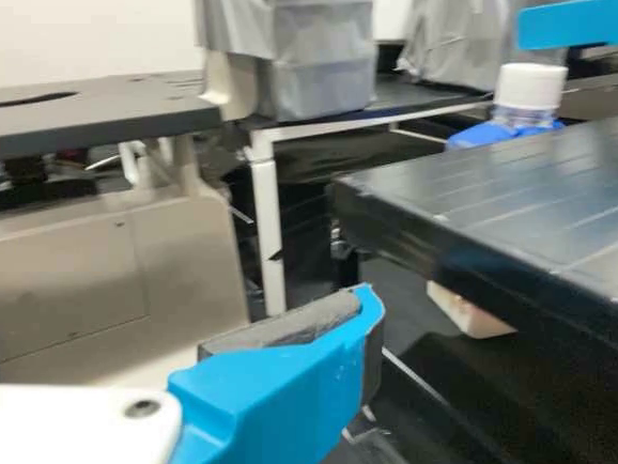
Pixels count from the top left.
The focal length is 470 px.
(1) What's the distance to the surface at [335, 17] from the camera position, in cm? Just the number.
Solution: 31.4
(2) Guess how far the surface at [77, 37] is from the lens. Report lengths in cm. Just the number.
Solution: 75.5
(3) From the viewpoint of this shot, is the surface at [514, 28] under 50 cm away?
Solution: Yes
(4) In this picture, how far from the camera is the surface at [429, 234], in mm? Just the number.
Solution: 170
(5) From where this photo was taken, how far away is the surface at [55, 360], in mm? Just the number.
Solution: 285
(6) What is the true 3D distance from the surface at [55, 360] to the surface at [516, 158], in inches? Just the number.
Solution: 11.2
